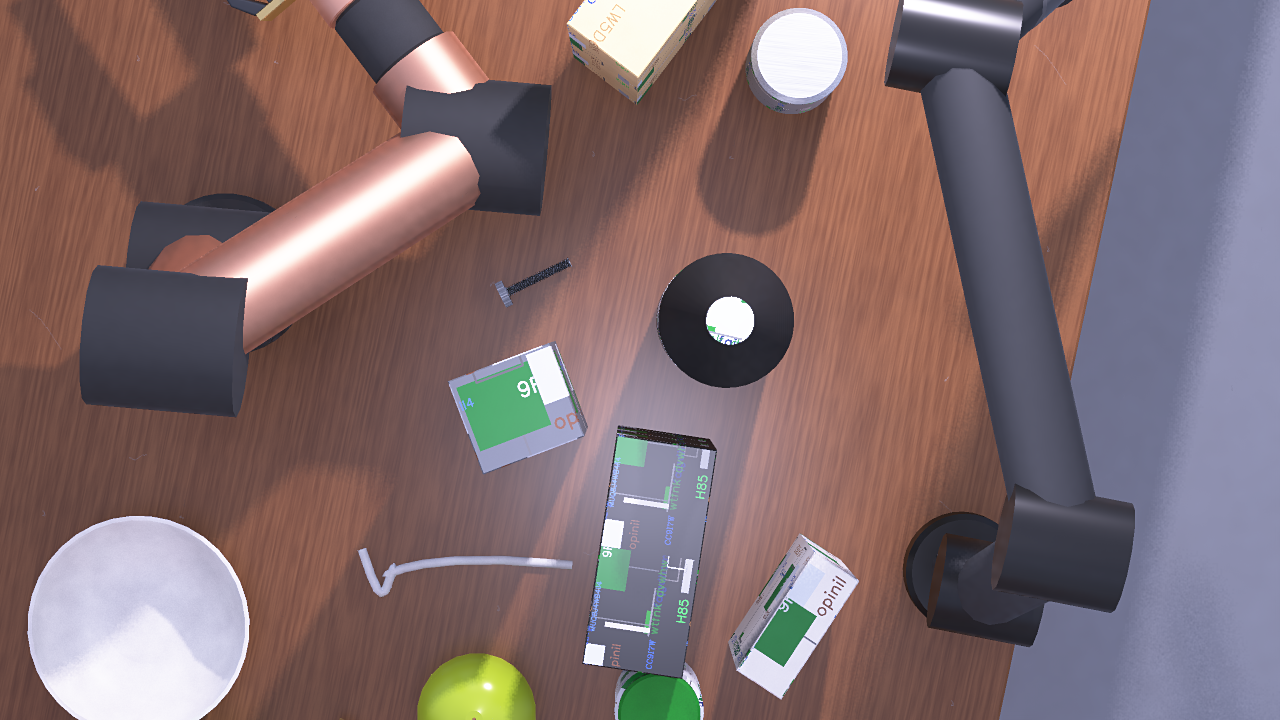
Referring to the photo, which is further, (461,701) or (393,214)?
(461,701)

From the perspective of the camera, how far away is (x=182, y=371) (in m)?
2.085

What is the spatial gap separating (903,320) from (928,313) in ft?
0.061

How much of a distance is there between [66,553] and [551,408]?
0.398 meters

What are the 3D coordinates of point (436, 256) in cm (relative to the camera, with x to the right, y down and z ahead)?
(-14.6, -7.4, 242.8)

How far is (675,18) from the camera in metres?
2.149

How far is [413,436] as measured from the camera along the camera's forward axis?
243.0 cm

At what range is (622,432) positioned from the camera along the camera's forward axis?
2.286 meters

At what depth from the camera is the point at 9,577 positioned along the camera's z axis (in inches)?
95.69

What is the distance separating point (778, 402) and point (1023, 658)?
2.541ft

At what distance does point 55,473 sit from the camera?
7.971 ft

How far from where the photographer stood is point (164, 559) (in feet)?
7.951

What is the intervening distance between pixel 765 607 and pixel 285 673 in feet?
1.192

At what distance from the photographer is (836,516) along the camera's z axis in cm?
243.2

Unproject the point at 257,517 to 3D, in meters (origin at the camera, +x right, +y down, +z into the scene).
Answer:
(-0.275, 0.113, 2.430)
